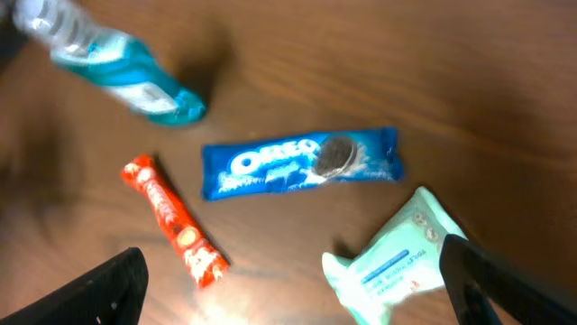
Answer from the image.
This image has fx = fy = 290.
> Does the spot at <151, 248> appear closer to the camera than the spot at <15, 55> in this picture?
yes
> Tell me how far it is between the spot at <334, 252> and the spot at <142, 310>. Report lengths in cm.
20.2 centimetres
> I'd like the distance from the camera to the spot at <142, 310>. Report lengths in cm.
29.3 centimetres
